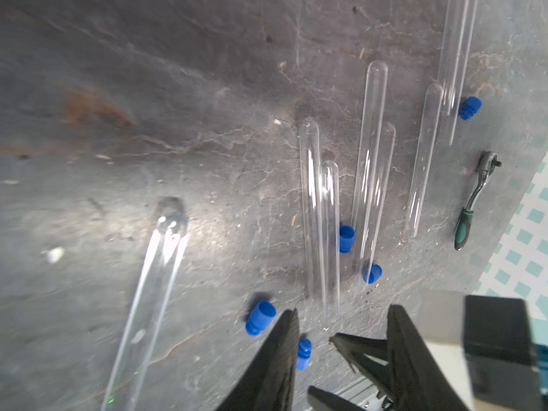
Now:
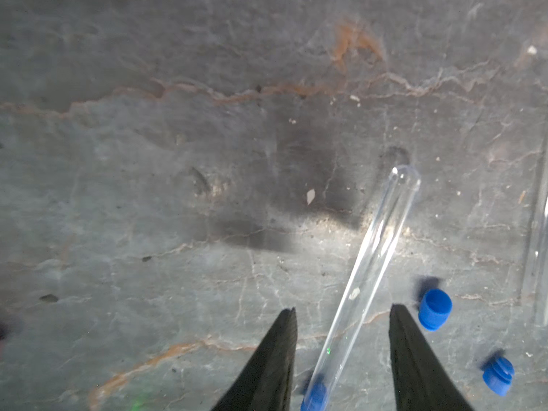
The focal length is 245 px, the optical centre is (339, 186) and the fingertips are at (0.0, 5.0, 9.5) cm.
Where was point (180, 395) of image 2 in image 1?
out of view
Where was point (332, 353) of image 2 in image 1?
[120, 404]
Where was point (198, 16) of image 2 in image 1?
out of view
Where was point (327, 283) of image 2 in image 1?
[99, 337]
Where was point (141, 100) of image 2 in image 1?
out of view
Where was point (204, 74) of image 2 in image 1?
out of view
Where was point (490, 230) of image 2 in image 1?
[273, 248]
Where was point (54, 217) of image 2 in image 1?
out of view
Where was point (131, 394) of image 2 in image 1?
out of view
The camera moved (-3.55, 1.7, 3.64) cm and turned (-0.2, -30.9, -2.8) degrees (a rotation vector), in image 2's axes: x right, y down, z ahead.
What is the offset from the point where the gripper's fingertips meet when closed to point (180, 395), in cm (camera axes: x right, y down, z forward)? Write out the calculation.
Match in image 1: out of view, so can't triangulate
Depth by eye ≈ 13.7 cm
Right of the camera ≈ -8.9 cm
Down from the camera ≈ 11.0 cm
From the fingertips = (right, down, depth) − fingertips = (-8.9, 11.0, 13.7) − (0.0, 5.0, 9.5) = (-8.9, 6.0, 4.2) cm
Would the fingertips close on that exact spot? no
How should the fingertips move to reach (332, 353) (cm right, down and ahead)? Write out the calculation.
Match in image 1: (120, 404)
Lens distortion: small
Corrected for the turn = (120, 404) rotated by (0.2, 30.9, 2.8) degrees = (285, 344)
Shift in x = 285 − 332 = -47 px
Pixels from centre = 285 − 339 = -54 px
Depth = (focal length × move right − pixels from centre × move ahead) / shift = (245 × (-3.55) − (-54) × 3.64) / (-47) = (-869.75 − (-196.56)) / (-47) = -673.19 / (-47) = 14.3 cm
Right of the camera ≈ -0.4 cm
Down from the camera ≈ 9.1 cm
From the fingertips = (right, down, depth) − fingertips = (-0.4, 9.1, 14.3) − (0.0, 5.0, 9.5) = (-0.4, 4.1, 4.8) cm
Would the fingertips close on that exact spot? no
